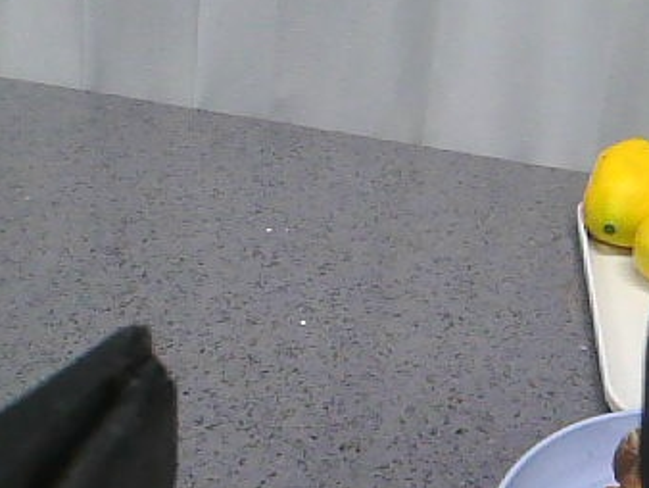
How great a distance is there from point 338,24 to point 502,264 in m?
0.248

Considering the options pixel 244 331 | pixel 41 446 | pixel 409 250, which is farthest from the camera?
pixel 409 250

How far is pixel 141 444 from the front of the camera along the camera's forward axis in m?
0.101

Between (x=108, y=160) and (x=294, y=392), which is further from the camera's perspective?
(x=108, y=160)

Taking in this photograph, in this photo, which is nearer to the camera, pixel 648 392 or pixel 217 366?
pixel 648 392

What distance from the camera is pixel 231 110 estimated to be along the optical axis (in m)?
0.768

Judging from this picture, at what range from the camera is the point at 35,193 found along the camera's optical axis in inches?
24.31

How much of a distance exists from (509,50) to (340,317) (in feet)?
0.994

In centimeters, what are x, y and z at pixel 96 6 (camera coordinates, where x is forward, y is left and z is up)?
(74.4, 17.4, 18.3)

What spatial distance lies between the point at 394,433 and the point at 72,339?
0.547 feet

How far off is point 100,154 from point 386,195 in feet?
0.661

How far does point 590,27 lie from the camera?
0.697 metres

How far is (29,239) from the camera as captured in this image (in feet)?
1.860

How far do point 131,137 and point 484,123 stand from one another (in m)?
0.272

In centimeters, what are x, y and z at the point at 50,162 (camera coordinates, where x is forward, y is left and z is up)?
(65.9, 18.2, 5.6)

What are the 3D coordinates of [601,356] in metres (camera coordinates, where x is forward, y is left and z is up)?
(0.490, -0.146, -0.060)

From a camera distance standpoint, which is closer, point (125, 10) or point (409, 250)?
point (409, 250)

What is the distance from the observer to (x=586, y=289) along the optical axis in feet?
1.889

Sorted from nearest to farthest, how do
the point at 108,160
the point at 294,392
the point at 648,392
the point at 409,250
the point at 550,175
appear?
the point at 648,392
the point at 294,392
the point at 409,250
the point at 108,160
the point at 550,175

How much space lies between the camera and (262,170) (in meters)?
0.685

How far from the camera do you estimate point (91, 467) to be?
0.294 ft

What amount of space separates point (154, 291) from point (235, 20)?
28.3cm

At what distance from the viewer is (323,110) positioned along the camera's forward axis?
2.492 feet
